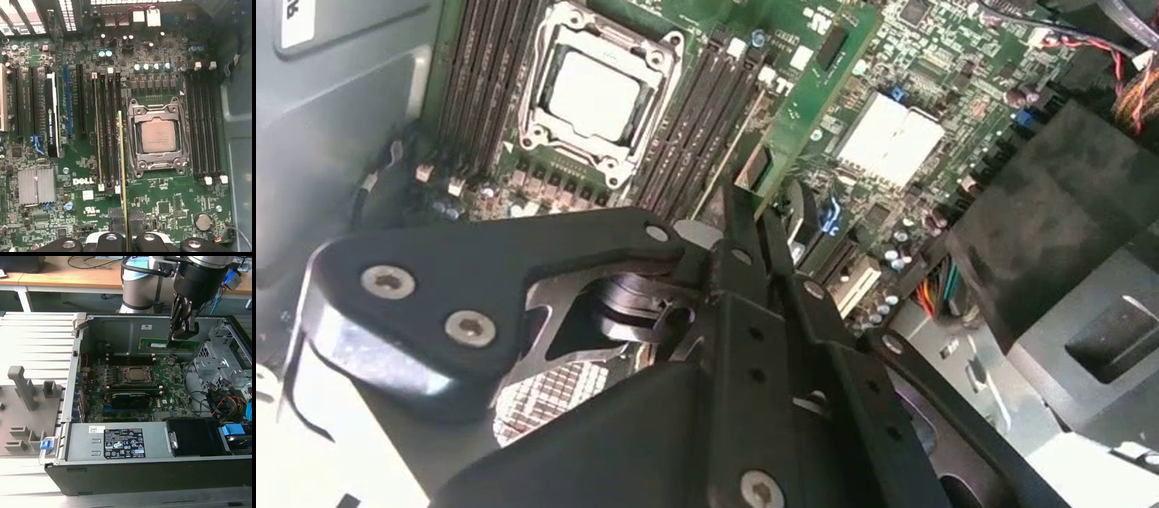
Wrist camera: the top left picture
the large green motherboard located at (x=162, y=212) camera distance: 33.6 cm
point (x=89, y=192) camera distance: 32.7 cm
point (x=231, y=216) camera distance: 34.6 cm
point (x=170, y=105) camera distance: 34.1 cm
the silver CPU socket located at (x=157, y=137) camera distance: 33.4 cm
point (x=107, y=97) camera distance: 33.4 cm
